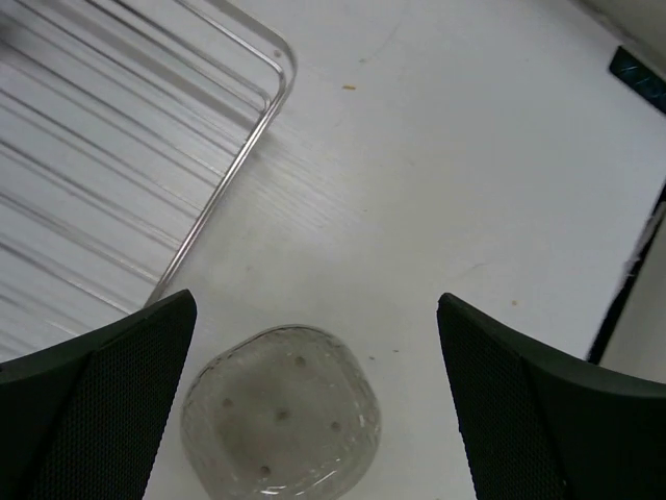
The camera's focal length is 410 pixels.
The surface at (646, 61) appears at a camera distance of 415 mm.
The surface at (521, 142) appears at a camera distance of 384 mm.
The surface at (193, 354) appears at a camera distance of 320 mm.
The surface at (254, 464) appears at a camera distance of 325 mm.
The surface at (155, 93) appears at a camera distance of 320 mm.
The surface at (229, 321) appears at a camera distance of 327 mm.
